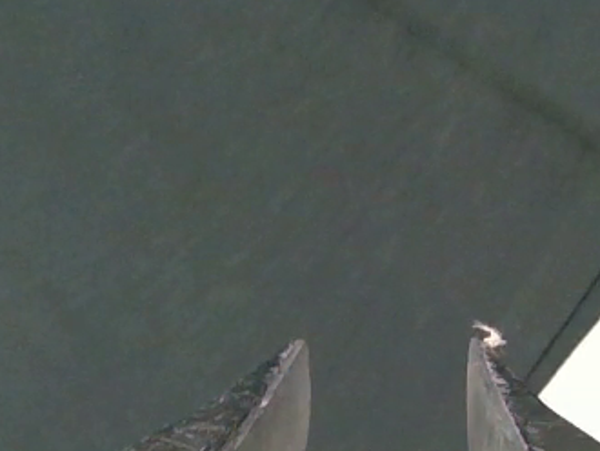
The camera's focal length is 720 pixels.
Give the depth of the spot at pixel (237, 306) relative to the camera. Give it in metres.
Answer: around 0.293 metres
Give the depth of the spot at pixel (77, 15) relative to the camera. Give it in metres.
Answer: around 0.318 metres
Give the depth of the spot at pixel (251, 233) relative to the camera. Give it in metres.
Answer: around 0.290 metres
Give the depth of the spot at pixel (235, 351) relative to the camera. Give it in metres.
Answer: around 0.293 metres
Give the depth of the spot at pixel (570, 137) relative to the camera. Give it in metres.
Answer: around 0.247 metres
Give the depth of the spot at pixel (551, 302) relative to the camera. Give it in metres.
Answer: around 0.249 metres
